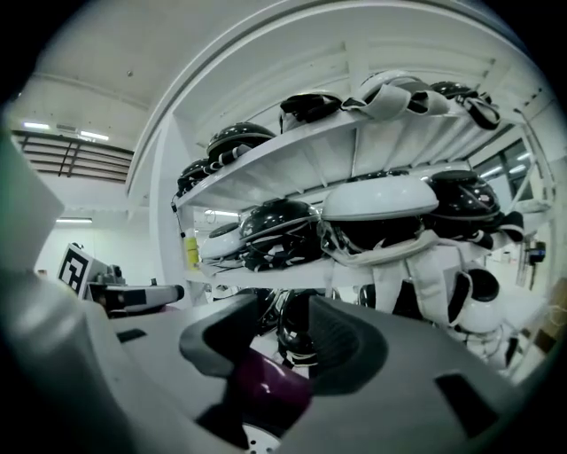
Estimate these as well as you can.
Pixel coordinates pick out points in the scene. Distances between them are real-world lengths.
### How much is the distance from the point at x=249, y=283 to the point at x=346, y=144?
Approximately 24.5 inches

### Depth of the point at x=169, y=216 from the viewer?
Approximately 25.6 inches

### How far is the point at x=331, y=248 from me, looking through this camera?
Approximately 16.9 inches

### I need to know if the point at x=249, y=283 is closer than 10 inches to the camera. Return a boolean.
False

### depth check: the point at x=346, y=144 beyond the point at x=298, y=160? Return a boolean.
False

### Which has the larger depth value, the point at x=269, y=213 or the point at x=333, y=196?
The point at x=269, y=213

### Can you estimate how far the point at x=298, y=160 is from the point at x=169, y=216?
Approximately 30.6 inches

